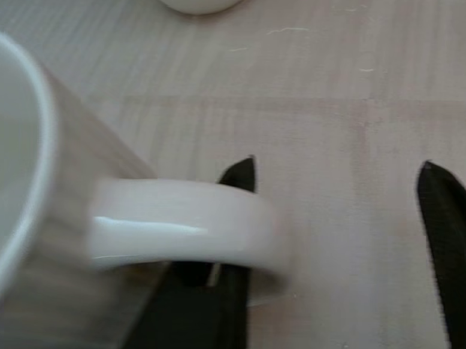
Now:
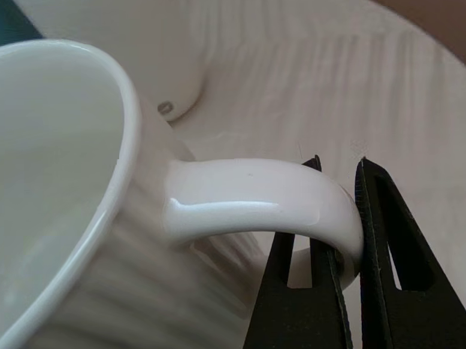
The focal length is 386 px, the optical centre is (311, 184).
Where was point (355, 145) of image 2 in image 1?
[453, 50]
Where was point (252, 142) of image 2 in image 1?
[322, 39]
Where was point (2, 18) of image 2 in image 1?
out of view
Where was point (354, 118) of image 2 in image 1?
[452, 18]
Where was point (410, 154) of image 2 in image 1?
out of view
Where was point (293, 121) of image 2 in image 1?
[374, 18]
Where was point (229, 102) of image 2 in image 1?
out of view
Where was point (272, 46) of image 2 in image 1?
out of view
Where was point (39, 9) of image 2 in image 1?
out of view
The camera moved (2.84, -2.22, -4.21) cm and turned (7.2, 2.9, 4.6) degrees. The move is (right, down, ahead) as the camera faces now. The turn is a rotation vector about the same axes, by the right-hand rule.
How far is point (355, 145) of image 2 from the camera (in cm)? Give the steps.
Match in image 1: (453, 50)
Lens distortion: small
Corrected for the turn = (453, 50) rotated by (-7.2, -2.9, -4.6) degrees = (418, 95)
Disparity in x = 418 - 355 = 63 px
Pixels from centre = 418 - 311 = 107 px
Depth = (focal length · move right - pixels from centre · move ahead) / disparity = (386 · 2.84 - 107 · (-4.21)) / 63 = (1096.24 - (-450.47)) / 63 = 1546.71 / 63 = 24.6 cm
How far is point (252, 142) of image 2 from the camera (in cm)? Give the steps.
Match in image 1: (322, 39)
Lens distortion: small
Corrected for the turn = (322, 39) rotated by (-7.2, -2.9, -4.6) degrees = (293, 92)
Disparity in y = 92 - 142 = -50 px
Pixels from centre = 92 - 184 = -92 px
Depth = (focal length · move down - pixels from centre · move ahead) / disparity = (386 · (-2.22) - (-92) · (-4.21)) / (-50) = (-856.92 - 387.32) / (-50) = -1244.24 / (-50) = 24.9 cm
